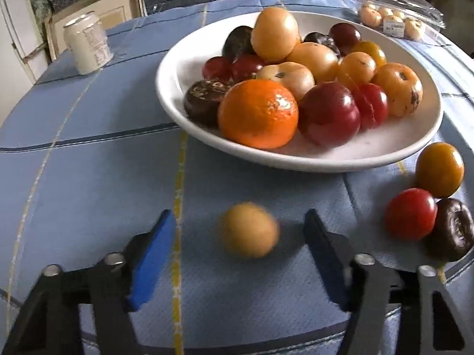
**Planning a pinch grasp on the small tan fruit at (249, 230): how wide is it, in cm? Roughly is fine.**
3 cm

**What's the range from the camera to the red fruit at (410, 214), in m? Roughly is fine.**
0.09 m

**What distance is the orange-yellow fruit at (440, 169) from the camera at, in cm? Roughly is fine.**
10 cm

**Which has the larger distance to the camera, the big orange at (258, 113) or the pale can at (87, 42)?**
the pale can

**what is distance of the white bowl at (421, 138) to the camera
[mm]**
114 mm

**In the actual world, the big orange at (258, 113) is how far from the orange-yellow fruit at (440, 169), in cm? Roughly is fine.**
12 cm

